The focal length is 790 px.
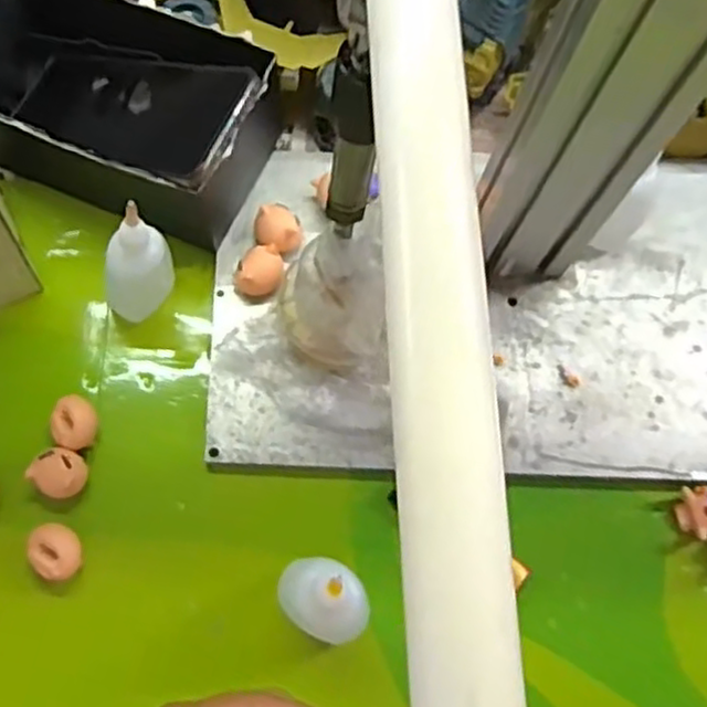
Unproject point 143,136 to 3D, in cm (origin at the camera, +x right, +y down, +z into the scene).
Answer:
(-16.7, -17.1, 59.6)

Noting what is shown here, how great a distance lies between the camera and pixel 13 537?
16.16 inches

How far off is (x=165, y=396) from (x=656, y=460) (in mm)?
274

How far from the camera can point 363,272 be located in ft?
1.148

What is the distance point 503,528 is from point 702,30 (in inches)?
9.18

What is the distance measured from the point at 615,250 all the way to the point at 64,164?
352 millimetres

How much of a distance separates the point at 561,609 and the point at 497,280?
0.611 feet

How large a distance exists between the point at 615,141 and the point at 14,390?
13.38 inches

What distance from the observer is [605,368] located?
1.572 feet

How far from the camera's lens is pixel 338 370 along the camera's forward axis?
44.7 centimetres

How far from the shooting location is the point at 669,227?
0.516 metres

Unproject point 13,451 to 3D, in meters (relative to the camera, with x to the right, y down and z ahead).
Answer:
(-0.195, 0.056, 0.428)

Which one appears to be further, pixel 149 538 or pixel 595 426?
pixel 595 426

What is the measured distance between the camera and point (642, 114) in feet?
1.152

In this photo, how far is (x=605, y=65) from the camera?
1.046 ft

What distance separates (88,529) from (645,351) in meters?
0.331

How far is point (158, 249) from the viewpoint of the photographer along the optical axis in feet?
1.367

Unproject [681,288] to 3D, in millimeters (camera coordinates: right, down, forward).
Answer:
(189, -39, 503)

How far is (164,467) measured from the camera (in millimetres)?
430
